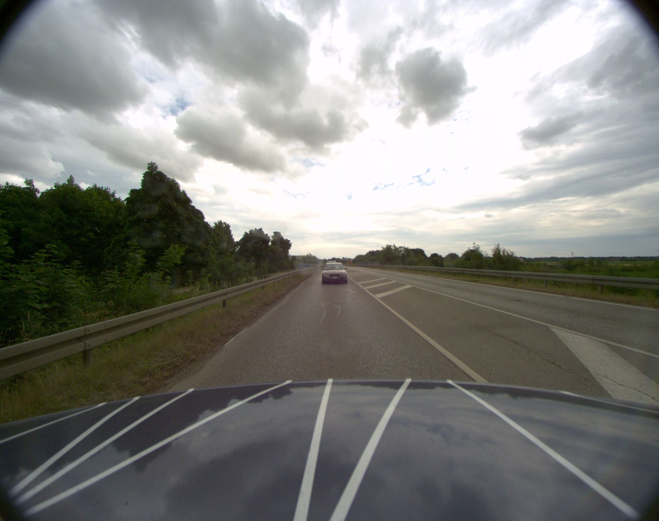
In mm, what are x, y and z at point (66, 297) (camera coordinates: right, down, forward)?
(-5585, 717, 4895)

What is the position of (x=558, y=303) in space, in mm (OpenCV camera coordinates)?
(7670, 1354, 7779)

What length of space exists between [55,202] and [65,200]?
0.49m

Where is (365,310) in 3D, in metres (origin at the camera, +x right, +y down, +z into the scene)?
(1.14, 1.57, 7.68)

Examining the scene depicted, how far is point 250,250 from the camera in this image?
3422 cm

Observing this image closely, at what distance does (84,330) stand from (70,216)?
18.3 m

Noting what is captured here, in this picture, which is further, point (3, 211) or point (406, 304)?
point (3, 211)

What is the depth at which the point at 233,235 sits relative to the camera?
1360 inches

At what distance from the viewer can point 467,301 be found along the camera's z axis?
27.8ft

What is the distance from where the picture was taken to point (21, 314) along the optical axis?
145 inches

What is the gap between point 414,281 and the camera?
16518mm

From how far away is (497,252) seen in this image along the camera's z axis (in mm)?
18237

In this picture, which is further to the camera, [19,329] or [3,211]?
[3,211]

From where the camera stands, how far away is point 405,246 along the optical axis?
5038 cm

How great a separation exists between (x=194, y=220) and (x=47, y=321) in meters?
10.5

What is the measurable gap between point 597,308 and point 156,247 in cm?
1834

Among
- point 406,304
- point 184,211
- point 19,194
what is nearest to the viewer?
point 406,304

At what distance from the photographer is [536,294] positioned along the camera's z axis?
31.2 ft

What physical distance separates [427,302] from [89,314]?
9.51 metres

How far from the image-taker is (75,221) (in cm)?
1544

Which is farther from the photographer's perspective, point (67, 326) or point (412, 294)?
point (412, 294)

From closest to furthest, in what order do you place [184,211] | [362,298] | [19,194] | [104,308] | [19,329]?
[19,329] < [104,308] < [362,298] < [184,211] < [19,194]

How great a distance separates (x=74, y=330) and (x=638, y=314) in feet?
44.2
